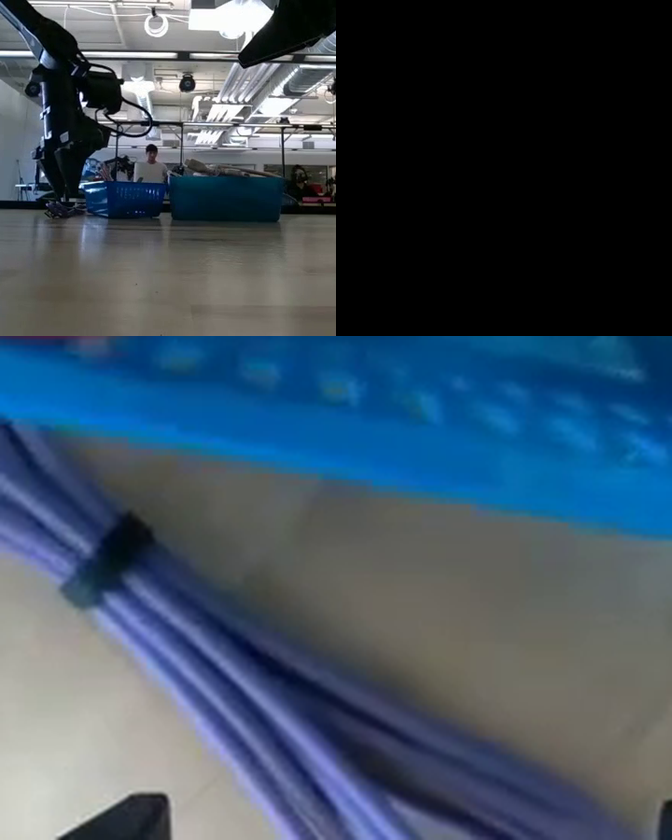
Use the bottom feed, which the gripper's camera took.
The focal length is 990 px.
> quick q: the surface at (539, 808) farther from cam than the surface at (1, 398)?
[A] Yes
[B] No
[A] Yes
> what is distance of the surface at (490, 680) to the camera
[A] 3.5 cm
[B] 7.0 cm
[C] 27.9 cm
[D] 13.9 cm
[D] 13.9 cm
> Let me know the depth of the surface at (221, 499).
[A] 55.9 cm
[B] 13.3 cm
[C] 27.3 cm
[B] 13.3 cm
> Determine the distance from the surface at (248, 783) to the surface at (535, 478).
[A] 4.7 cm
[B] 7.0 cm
[B] 7.0 cm
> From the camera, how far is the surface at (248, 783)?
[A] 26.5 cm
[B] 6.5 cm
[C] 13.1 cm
[C] 13.1 cm
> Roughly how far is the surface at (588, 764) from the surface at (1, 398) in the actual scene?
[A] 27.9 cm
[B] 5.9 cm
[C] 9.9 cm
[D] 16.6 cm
[C] 9.9 cm
